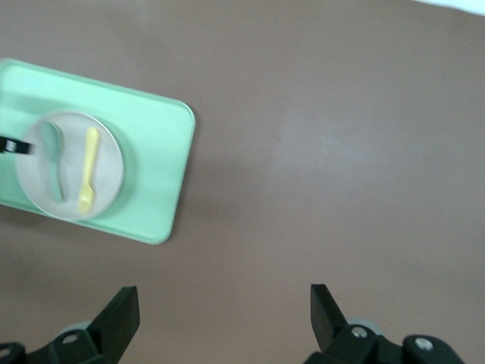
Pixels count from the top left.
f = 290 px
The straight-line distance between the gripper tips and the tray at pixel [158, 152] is 0.412 m.
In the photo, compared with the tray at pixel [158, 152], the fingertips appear lower.
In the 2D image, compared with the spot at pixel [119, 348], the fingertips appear higher.
